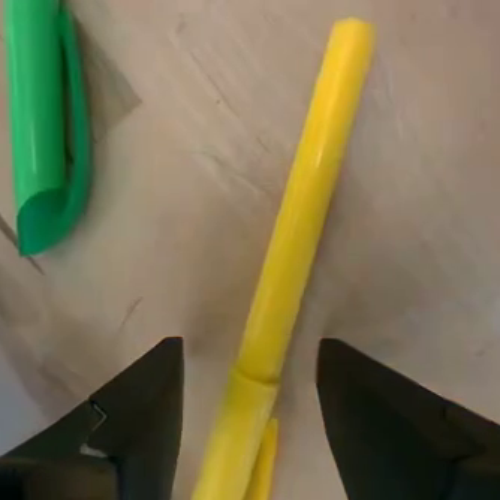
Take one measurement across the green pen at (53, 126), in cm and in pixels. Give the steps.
Real span: about 1.7 cm
Endpoints: (10, 129), (89, 124)
Span in pixels = sqrt((89 - 10)^2 + (129 - 124)^2) = 79 px
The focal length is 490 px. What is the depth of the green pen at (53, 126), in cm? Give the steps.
Distance from the camera = focal length * real span / span in pixels = 490 * 1.7 / 79 = 10.5 cm
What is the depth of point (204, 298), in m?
0.11
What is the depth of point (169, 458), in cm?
8.7
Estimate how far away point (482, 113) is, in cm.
10.1
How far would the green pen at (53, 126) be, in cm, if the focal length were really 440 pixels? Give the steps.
Distance from the camera = focal length * real span / span in pixels = 440 * 1.7 / 79 = 9.5 cm
